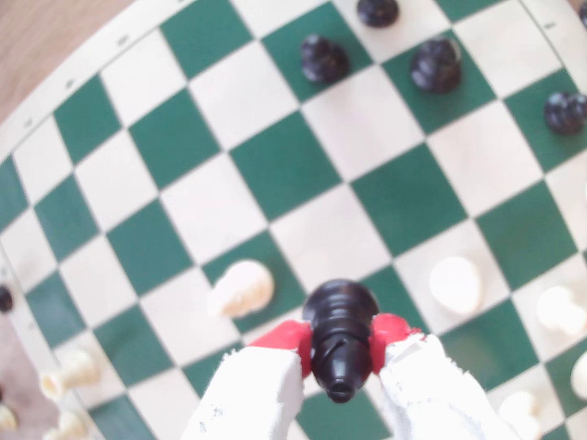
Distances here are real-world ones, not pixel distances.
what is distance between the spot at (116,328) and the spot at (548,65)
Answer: Somewhere around 234 mm.
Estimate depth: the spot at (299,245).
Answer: Depth: 208 mm.
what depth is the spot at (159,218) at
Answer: Estimated at 219 mm.
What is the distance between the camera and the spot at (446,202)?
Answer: It's 195 mm away.
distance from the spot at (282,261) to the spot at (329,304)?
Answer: Somewhere around 89 mm.
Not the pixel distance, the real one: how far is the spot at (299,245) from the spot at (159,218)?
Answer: My estimate is 65 mm.
